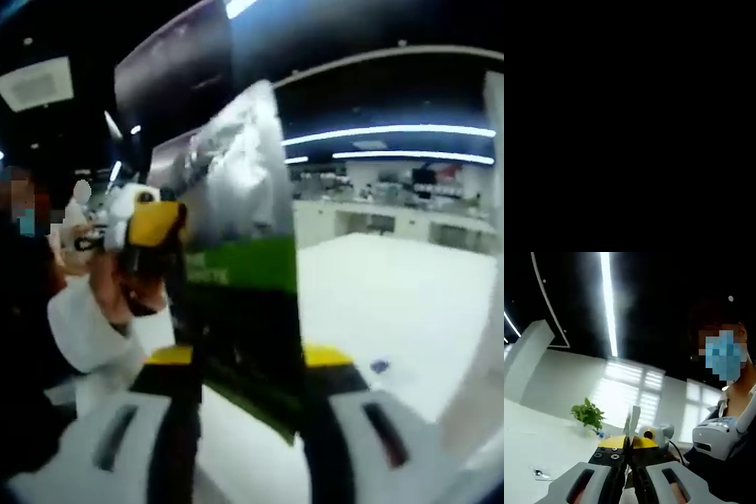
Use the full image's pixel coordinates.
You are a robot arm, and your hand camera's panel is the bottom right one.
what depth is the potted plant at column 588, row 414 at The potted plant at column 588, row 414 sits about 98.5 cm away.
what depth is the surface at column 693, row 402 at The surface at column 693, row 402 sits about 266.3 cm away.
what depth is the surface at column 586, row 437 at The surface at column 586, row 437 sits about 86.2 cm away.
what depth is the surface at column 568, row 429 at The surface at column 568, row 429 sits about 86.9 cm away.
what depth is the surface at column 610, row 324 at The surface at column 610, row 324 sits about 188.3 cm away.
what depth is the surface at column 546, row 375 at The surface at column 546, row 375 sits about 268.6 cm away.
